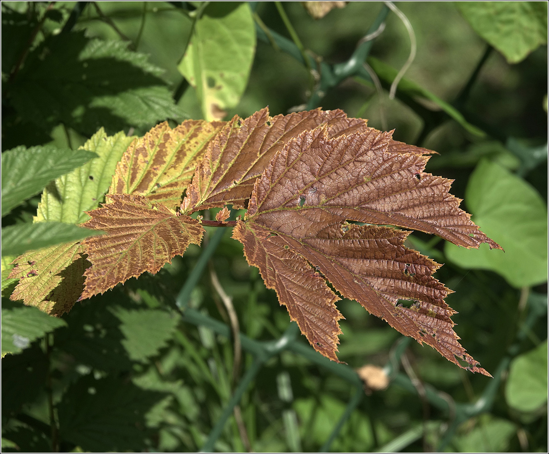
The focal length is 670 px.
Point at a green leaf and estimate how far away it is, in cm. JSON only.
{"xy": [90, 86], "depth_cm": 24.4}
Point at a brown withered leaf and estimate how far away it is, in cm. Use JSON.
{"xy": [362, 251], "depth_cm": 17.4}
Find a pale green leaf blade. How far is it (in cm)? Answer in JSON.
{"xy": [84, 181], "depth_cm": 20.3}
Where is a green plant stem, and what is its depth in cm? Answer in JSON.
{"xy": [50, 398], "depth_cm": 25.5}
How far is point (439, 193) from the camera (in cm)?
17.2
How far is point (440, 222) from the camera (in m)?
0.171
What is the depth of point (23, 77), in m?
0.246
